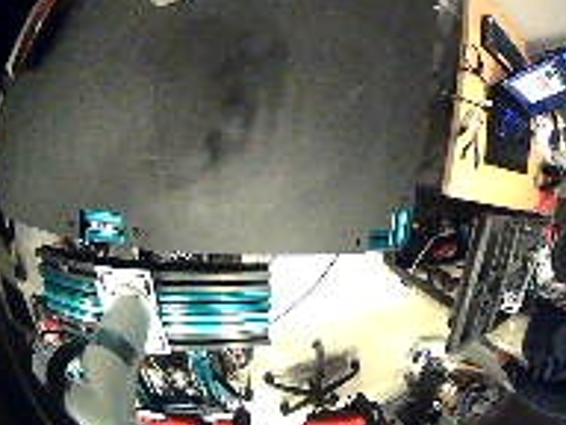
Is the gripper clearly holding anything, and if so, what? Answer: No, nothing can clearly be seen held in a gripper.
If I drew a straight line from the pale floor at (355, 326) to the point at (517, 48), how long would it be in inches? Answer: 71.9 in.
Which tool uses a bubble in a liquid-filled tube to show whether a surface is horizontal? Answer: A spirit level
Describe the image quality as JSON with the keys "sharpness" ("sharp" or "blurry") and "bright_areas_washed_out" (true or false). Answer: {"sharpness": "blurry", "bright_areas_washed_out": true}
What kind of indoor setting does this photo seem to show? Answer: A cluttered lab or workshop
